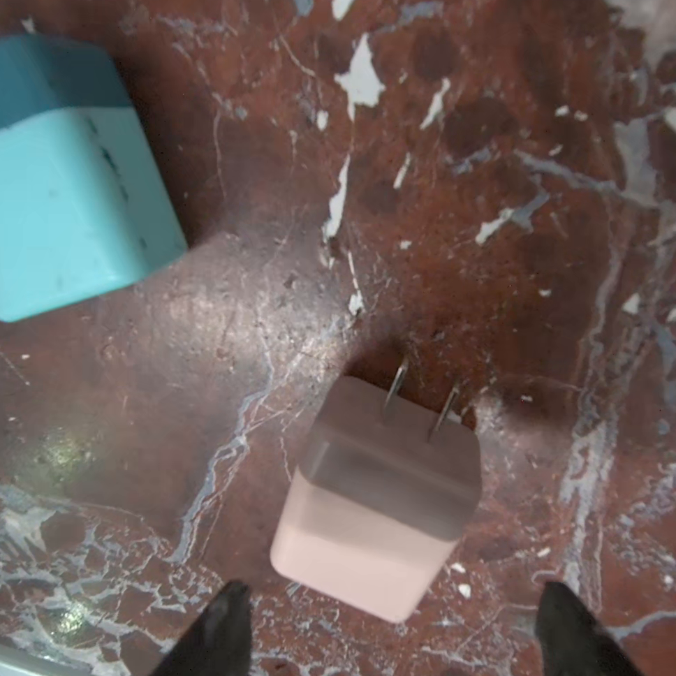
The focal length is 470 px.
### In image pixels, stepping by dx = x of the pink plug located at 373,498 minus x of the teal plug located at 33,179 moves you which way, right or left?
right

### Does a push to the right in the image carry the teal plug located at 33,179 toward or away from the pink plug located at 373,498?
toward

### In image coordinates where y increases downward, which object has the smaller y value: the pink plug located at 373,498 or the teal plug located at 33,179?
the teal plug

